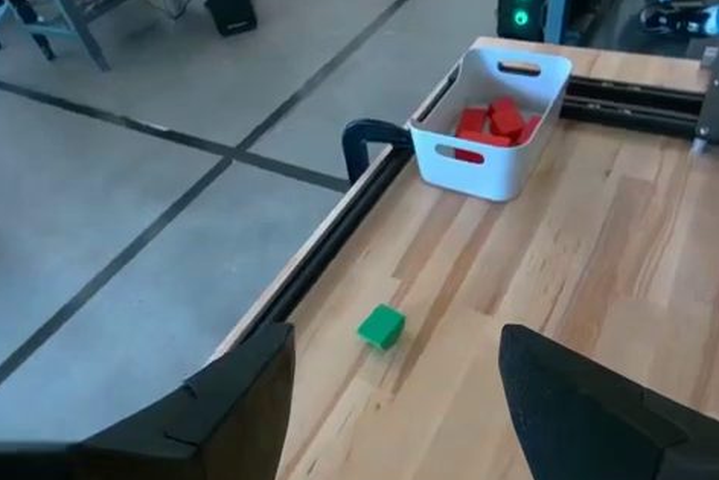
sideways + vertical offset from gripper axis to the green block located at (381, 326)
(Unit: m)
right 0.008 meters, down 0.156 meters
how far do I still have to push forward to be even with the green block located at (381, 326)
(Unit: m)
0.315 meters
